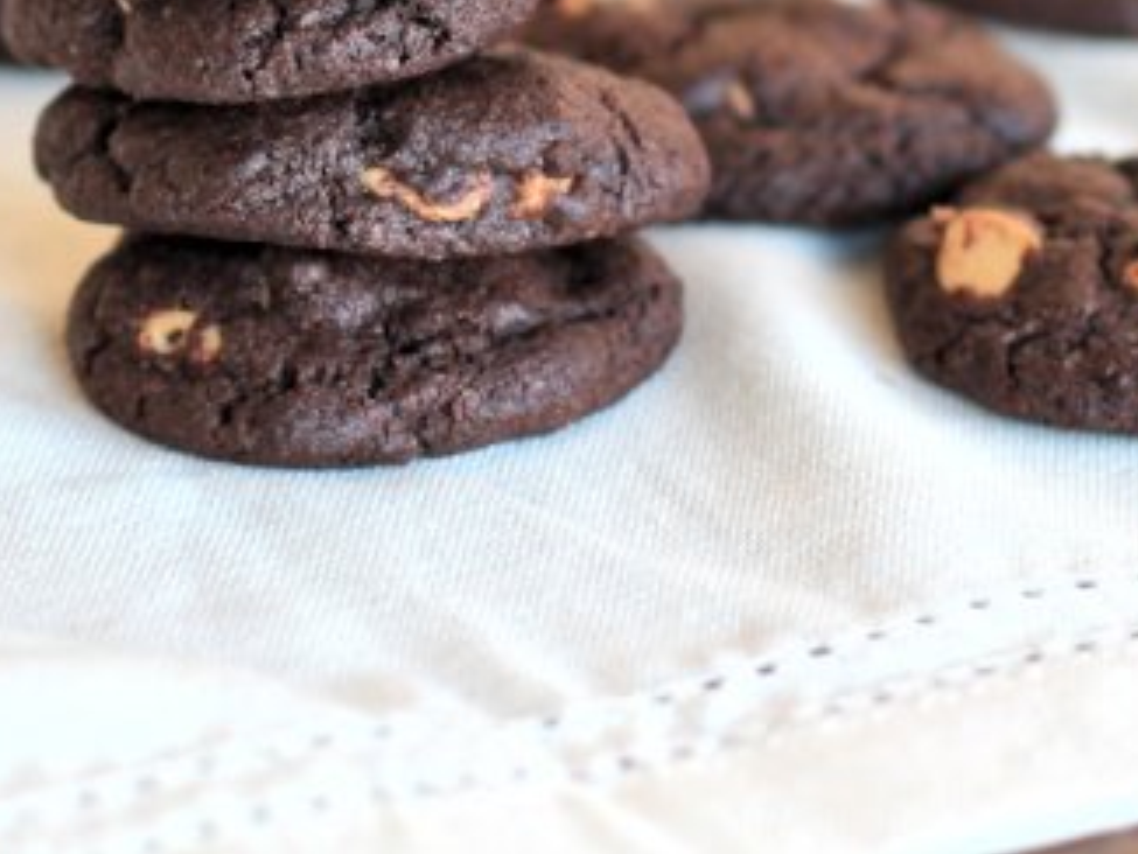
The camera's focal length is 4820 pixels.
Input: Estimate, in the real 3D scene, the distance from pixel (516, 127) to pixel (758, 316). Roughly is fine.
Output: 4 centimetres.
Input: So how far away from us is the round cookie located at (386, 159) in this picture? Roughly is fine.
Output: 46 centimetres.
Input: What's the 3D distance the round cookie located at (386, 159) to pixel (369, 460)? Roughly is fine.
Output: 3 centimetres.
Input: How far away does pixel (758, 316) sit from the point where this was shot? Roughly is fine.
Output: 50 centimetres.
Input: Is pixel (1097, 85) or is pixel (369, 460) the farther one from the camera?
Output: Pixel (1097, 85).
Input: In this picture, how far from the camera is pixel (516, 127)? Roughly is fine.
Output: 47 centimetres.
